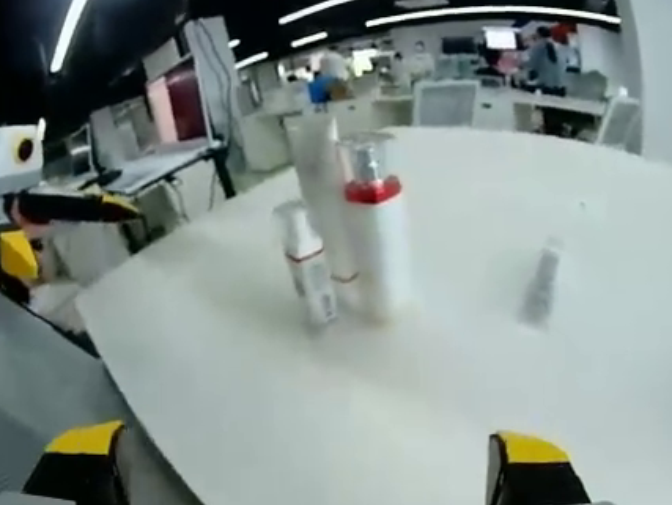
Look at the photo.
What's the distance to the spot at (329, 244) from the camera position?
~12.0 inches

Next, the distance between the small slim bottle at pixel (542, 282) and the spot at (463, 376).
~5.2 inches

Looking from the camera, how much further away is the small slim bottle at pixel (542, 282) than the spot at (257, 436)?
~2.6 inches

